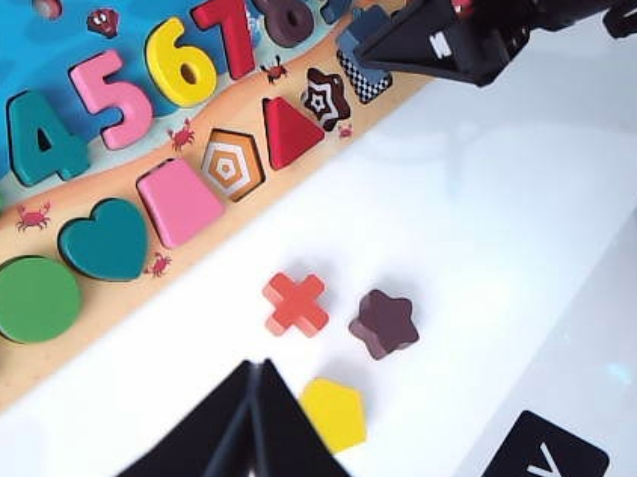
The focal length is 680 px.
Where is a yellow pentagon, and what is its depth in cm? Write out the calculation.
Location: (332, 414)
Opposite edges: (317, 378), (358, 443)
Apparent size = √((358 - 317)² + (443 - 378)²) = 77 px
Actual size ≈ 3.3 cm
Distance = focal length × actual size / apparent size = 680 × 3.3 / 77 = 29.1 cm
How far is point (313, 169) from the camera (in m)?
0.35
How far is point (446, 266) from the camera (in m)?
0.37
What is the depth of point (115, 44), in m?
0.29
